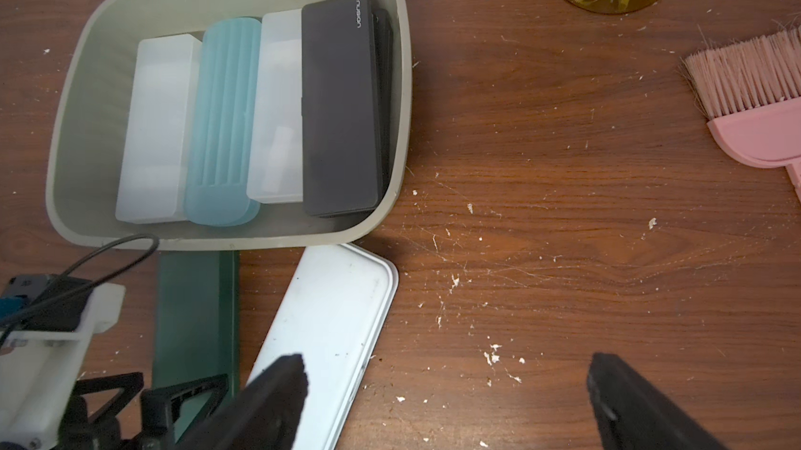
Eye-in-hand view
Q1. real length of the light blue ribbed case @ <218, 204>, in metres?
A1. ~0.222 metres.

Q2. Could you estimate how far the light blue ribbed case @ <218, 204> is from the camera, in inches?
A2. ~12.8 inches.

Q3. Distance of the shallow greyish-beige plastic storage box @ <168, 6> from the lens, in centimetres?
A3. ~35.5 centimetres.

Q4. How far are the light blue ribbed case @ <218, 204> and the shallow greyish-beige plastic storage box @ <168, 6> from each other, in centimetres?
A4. ~22.0 centimetres.

